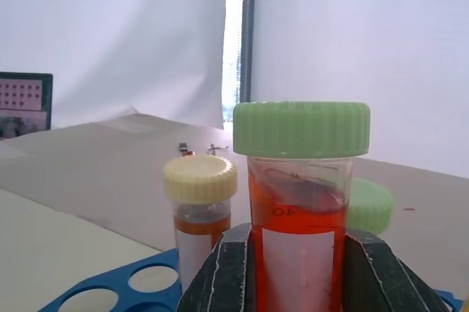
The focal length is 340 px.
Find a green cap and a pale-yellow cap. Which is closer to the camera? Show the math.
Green cap: pixel (270, 130), depth ≈ 7.3 cm
Pale-yellow cap: pixel (199, 179), depth ≈ 13.8 cm
Compare the depths: 7.3 < 13.8
Closer to the camera: green cap
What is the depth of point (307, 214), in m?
0.077
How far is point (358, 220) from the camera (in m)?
0.127
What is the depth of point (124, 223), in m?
0.340
